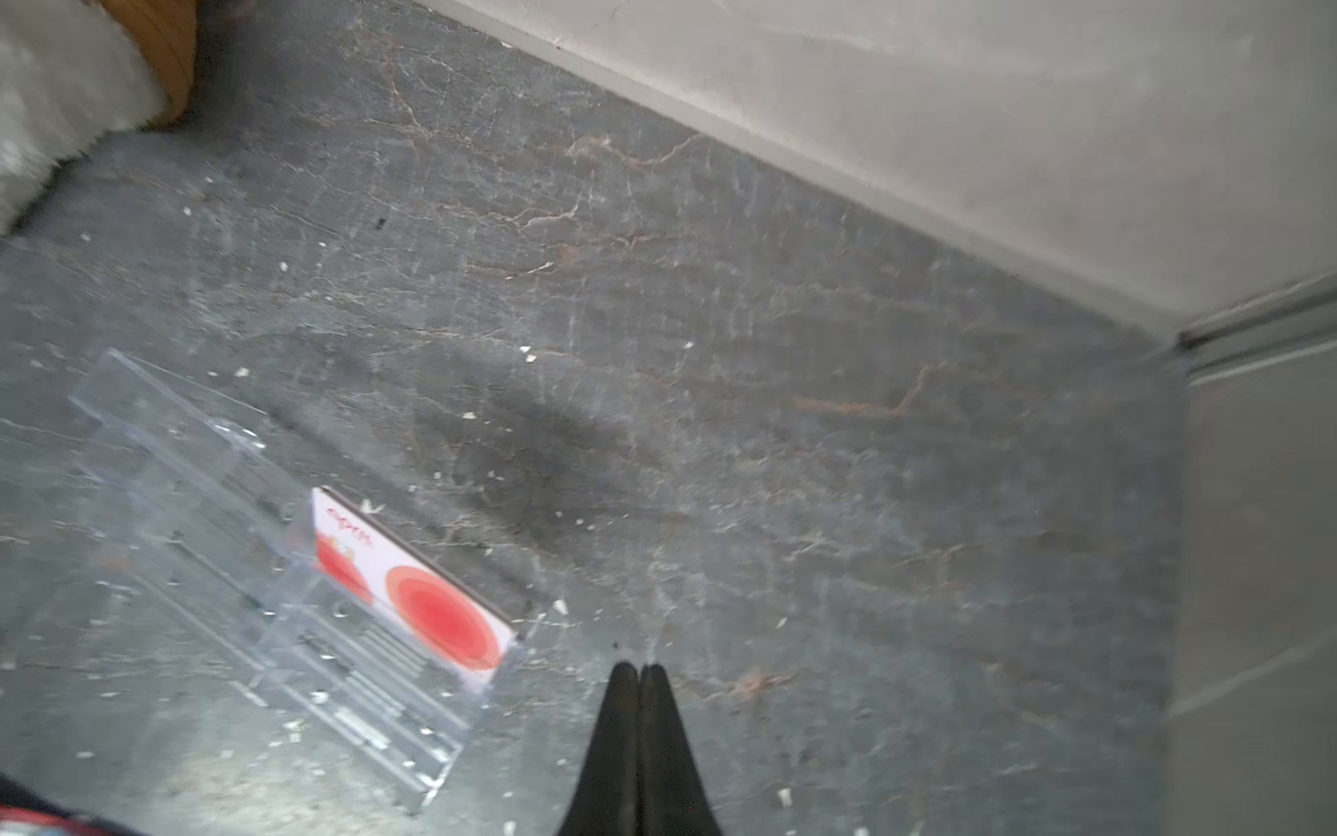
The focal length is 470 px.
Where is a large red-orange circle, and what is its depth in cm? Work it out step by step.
Pixel: (439, 611)
Opposite edges: (391, 571), (498, 664)
Apparent size = √((498 - 391)² + (664 - 571)²) = 142 px
Physical size ≈ 5.3 cm
Depth = focal length · physical size / apparent size = 470 · 5.3 / 142 = 17.5 cm
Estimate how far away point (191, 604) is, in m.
0.254
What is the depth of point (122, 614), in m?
0.250
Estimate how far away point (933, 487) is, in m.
0.317
